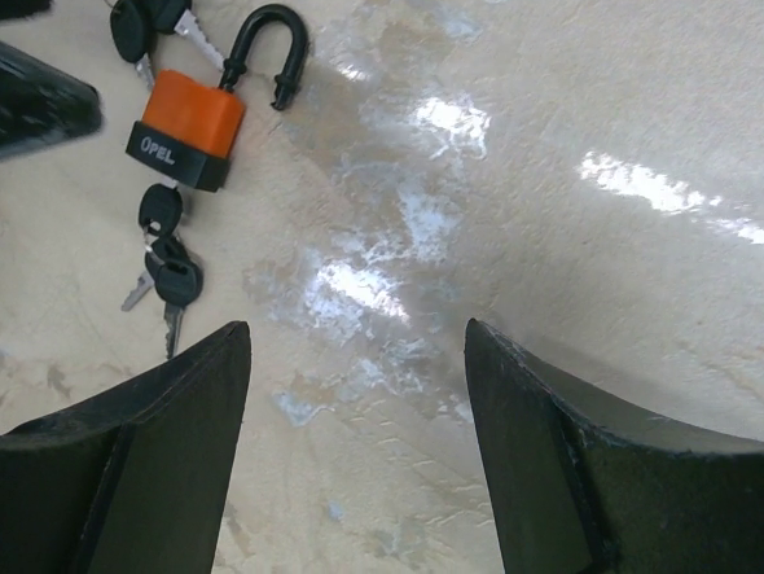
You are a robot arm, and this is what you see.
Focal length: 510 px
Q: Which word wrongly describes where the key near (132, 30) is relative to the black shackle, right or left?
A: Right.
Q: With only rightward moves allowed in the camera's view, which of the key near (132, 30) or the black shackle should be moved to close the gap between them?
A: The key.
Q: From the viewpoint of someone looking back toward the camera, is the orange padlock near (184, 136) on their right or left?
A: Right.
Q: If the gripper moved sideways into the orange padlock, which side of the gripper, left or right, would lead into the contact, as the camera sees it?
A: Left.
